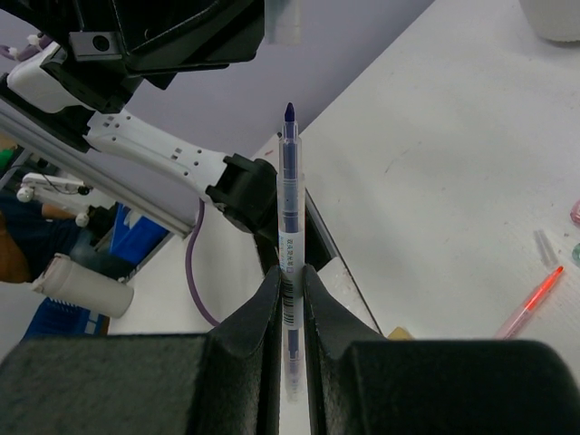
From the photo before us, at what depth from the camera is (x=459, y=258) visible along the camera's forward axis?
1.164ft

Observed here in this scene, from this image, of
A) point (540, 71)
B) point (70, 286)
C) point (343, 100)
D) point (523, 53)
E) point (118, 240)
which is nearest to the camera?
point (540, 71)

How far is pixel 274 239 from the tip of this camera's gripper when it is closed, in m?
0.368

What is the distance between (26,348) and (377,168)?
1.643 feet

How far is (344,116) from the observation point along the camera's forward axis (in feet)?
2.078

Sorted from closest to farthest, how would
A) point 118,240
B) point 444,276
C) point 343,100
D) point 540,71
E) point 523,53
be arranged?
point 444,276
point 540,71
point 523,53
point 343,100
point 118,240

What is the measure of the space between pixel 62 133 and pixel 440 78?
51.8 cm

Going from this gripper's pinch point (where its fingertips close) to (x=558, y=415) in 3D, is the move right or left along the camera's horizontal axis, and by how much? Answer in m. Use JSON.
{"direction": "right", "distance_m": 0.023}

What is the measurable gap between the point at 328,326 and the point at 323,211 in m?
0.458

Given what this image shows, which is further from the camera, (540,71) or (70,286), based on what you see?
(70,286)

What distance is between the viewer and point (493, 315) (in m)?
0.307

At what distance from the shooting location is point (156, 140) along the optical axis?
0.459 meters

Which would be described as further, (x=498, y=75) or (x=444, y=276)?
(x=498, y=75)

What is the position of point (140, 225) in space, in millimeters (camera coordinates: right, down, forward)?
(-447, 6, 1017)

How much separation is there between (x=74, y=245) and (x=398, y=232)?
157.4 centimetres

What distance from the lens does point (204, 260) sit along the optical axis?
70.4 cm

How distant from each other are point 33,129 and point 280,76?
443 mm

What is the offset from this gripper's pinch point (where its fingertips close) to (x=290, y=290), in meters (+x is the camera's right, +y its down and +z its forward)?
(-0.001, 0.008, -0.013)

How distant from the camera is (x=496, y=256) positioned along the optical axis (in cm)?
33.2

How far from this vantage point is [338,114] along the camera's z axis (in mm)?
652

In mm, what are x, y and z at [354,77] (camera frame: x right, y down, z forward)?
(118, -297, 725)

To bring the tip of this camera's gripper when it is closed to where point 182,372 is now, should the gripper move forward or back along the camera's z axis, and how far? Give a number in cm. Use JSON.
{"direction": "back", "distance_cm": 11.7}

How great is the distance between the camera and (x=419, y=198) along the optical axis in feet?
1.405

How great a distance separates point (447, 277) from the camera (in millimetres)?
353

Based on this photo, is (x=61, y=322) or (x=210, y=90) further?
(x=61, y=322)

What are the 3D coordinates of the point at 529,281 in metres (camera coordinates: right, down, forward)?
(0.199, 0.050, 0.301)

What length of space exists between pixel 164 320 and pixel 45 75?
1.568ft
